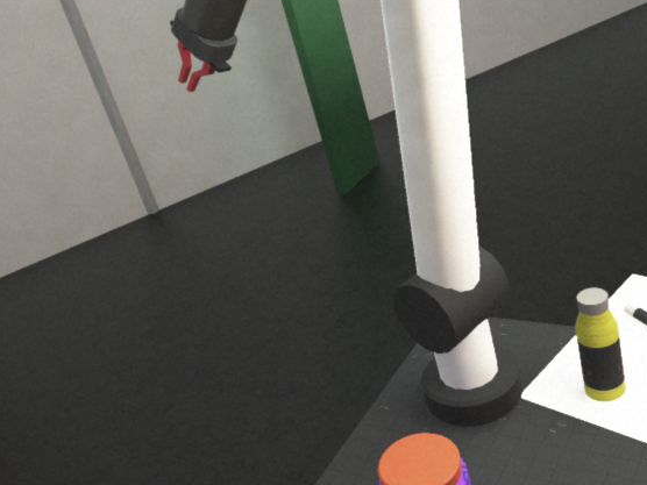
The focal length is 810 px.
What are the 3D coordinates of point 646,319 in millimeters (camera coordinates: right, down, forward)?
(371, 88, 925)

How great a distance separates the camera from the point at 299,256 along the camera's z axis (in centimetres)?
297.8

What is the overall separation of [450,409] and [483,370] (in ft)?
0.179

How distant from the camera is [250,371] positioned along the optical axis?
7.940 feet

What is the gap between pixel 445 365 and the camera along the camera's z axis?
867 mm

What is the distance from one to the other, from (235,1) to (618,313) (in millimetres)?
583

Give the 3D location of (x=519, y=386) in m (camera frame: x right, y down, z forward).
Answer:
(0.212, 0.156, 0.876)

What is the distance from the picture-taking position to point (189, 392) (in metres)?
2.413

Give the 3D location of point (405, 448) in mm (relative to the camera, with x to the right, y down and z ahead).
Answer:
(73, 182, 720)

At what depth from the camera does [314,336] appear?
98.02 inches

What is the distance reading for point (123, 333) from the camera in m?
2.832

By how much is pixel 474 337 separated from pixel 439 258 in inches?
4.25

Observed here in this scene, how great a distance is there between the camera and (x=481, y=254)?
33.06 inches

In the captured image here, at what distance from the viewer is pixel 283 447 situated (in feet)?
6.842

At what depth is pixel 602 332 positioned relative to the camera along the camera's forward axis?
31.74 inches
